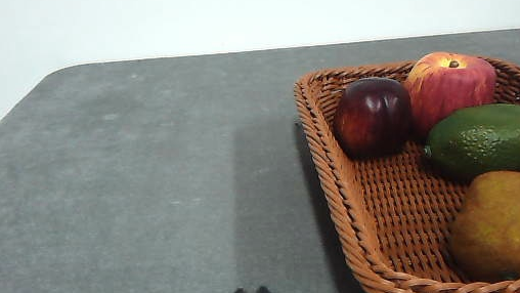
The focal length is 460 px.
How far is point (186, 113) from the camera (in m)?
0.520
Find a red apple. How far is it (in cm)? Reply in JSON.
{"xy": [450, 87], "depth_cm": 35.7}
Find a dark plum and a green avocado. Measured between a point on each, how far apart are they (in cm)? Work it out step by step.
Dark plum: at (374, 116), depth: about 35.4 cm
Green avocado: at (485, 139), depth: about 31.8 cm
Gap across the image: about 7.0 cm
Depth gap = 35.4 - 31.8 = 3.6 cm
Total distance = sqrt(gap across the image^2 + depth gap^2) = sqrt(7.0^2 + 3.6^2) = 7.9 cm
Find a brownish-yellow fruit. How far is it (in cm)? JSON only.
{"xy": [507, 225], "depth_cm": 24.1}
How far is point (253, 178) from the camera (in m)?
0.394
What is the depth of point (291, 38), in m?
0.691
